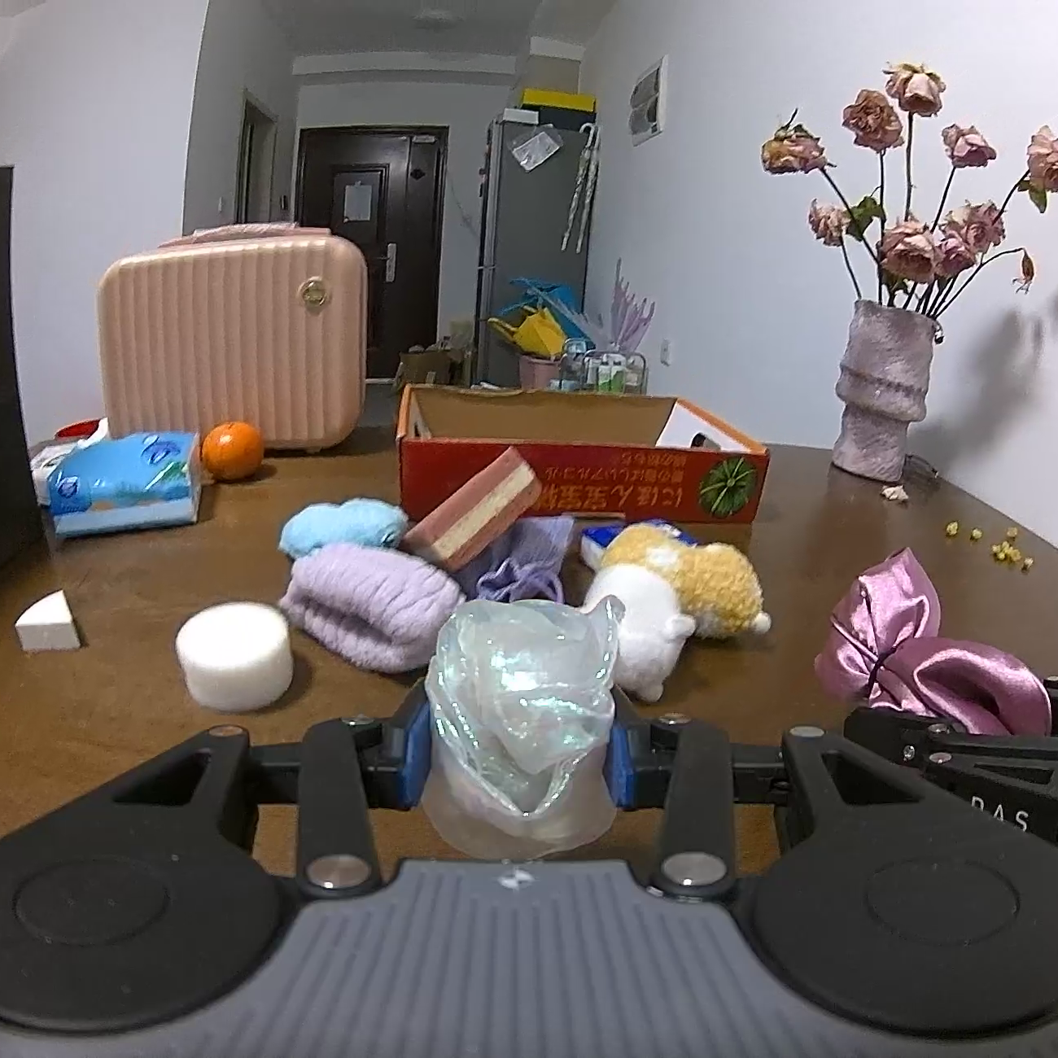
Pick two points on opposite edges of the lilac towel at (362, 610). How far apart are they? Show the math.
Actual span ≈ 6.4 cm
Edges: (339, 654), (394, 551)
Span in the image = √((394 - 339)² + (654 - 551)²) = 117 px
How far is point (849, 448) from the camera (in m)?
0.747
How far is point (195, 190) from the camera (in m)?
2.227
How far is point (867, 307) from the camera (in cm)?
66.7
